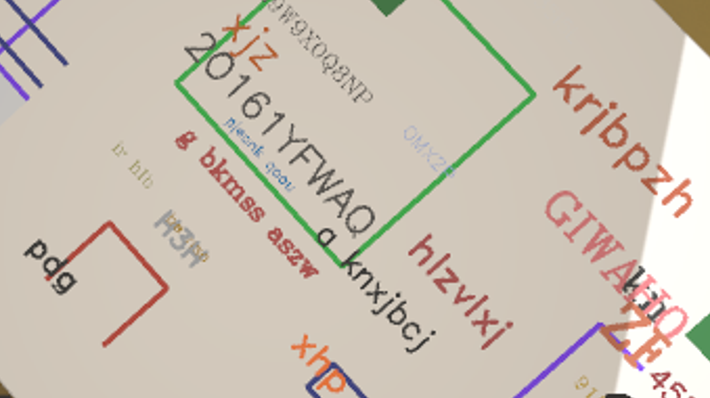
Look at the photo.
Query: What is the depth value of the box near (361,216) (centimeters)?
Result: 16.6 centimeters.
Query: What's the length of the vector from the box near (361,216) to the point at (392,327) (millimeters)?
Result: 27 millimeters.
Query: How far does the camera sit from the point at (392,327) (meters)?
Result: 0.166 meters.
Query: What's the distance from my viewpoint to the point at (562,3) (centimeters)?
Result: 17.4 centimeters.
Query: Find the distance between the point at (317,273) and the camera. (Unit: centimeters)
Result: 16.4 centimeters.
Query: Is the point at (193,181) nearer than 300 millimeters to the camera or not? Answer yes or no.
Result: Yes.
